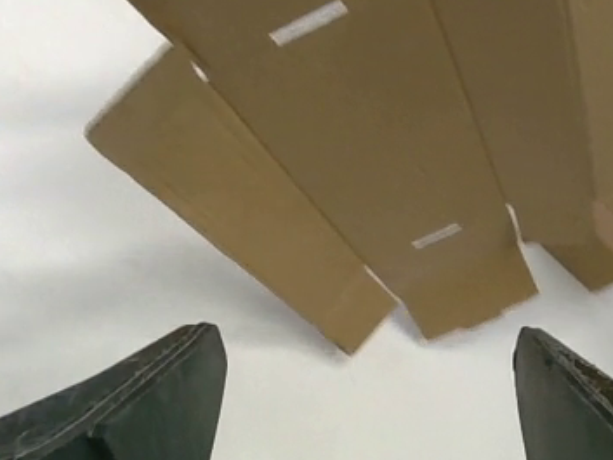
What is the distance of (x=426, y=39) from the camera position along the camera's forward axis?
10.71 inches

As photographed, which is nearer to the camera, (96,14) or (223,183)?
(223,183)

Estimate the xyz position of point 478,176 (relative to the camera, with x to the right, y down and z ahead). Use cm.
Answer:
(8.9, -2.8, 34.4)

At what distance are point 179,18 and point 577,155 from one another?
193 millimetres

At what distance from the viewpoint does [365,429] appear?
1.400 ft

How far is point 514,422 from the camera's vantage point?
50.1 centimetres

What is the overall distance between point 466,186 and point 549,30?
0.355 feet

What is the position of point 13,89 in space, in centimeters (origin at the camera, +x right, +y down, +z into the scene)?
(-16.4, -7.9, 40.8)

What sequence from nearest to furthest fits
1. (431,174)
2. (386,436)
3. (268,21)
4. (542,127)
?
(268,21)
(542,127)
(431,174)
(386,436)

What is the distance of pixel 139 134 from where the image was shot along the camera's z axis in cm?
28.7

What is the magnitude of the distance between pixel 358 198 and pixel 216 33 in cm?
12.0

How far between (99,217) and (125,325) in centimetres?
6.5

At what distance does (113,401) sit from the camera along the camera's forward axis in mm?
99

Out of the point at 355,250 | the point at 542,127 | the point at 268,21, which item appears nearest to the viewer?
the point at 268,21

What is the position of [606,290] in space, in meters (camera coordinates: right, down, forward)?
(0.305, 0.061, 0.659)

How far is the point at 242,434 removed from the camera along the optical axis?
38.1 cm

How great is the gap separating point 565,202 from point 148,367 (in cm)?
29.2

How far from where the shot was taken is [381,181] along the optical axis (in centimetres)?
34.2

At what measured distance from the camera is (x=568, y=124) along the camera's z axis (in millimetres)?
305

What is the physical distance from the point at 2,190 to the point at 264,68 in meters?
0.177

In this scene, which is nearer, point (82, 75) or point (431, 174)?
point (431, 174)

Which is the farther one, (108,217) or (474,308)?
(474,308)

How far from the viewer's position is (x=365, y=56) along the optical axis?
278 mm
